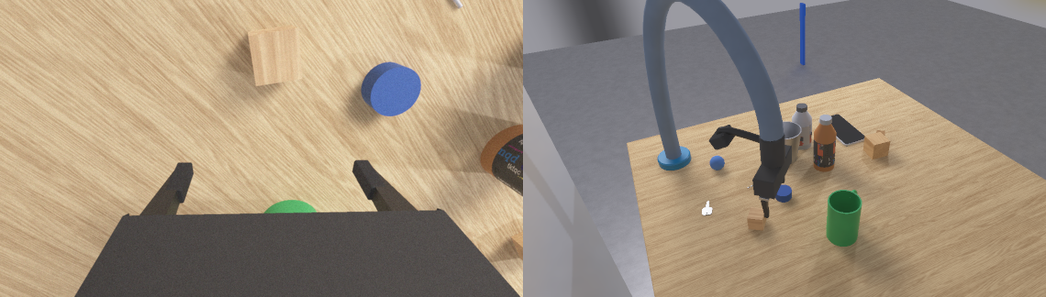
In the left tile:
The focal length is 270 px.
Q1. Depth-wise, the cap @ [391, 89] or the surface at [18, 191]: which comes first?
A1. cap @ [391, 89]

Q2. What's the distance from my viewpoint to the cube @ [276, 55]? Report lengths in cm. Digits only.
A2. 19.0

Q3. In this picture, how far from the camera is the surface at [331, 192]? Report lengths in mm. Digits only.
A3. 292

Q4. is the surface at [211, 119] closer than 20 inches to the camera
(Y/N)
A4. Y.

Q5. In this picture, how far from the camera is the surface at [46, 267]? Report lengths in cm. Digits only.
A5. 32.3

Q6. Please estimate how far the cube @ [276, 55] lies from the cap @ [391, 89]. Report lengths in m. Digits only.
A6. 0.101

